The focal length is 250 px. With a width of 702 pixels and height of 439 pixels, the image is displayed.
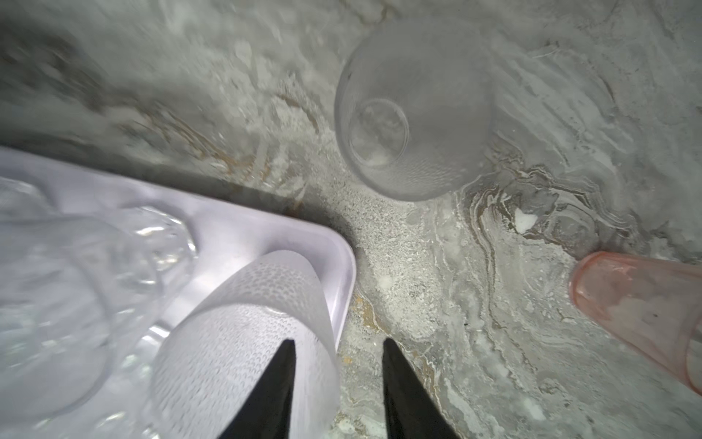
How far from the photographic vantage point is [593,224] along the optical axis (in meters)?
0.217

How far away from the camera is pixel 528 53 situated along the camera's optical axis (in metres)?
0.190

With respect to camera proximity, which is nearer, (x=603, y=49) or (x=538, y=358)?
(x=603, y=49)

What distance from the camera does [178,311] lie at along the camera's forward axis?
7.64 inches

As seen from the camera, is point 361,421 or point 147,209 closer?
point 147,209

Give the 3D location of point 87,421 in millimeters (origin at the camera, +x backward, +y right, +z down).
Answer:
(-202, -208, 159)

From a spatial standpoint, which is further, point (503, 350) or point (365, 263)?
point (503, 350)

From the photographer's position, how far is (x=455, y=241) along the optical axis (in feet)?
0.680

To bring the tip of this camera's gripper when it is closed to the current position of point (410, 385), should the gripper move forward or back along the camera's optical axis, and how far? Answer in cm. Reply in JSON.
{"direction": "back", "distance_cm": 2.5}

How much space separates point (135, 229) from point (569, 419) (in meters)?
0.427

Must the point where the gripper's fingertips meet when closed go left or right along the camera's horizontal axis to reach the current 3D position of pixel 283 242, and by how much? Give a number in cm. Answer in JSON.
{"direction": "left", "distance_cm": 4.5}

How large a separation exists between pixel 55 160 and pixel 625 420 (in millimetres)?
547

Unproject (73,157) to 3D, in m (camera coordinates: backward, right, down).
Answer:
(-0.172, -0.187, -0.038)

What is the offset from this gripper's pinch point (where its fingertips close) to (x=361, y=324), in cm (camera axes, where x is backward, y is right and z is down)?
(-11.6, 1.7, 3.7)

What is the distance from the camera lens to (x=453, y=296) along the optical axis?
215 millimetres

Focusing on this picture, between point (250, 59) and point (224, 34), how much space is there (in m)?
0.022

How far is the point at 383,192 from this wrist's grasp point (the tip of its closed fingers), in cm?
12.6

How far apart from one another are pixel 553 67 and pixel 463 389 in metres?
0.268

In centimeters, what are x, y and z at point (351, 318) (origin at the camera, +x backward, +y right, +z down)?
(-21.1, 1.0, 8.3)

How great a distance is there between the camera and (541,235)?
214mm

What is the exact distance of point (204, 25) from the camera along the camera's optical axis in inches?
6.61

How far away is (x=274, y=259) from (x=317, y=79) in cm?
12.4

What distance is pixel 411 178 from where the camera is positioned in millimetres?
196

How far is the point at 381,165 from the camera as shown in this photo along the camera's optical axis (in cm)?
19.2

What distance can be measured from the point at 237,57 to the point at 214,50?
1.6 cm
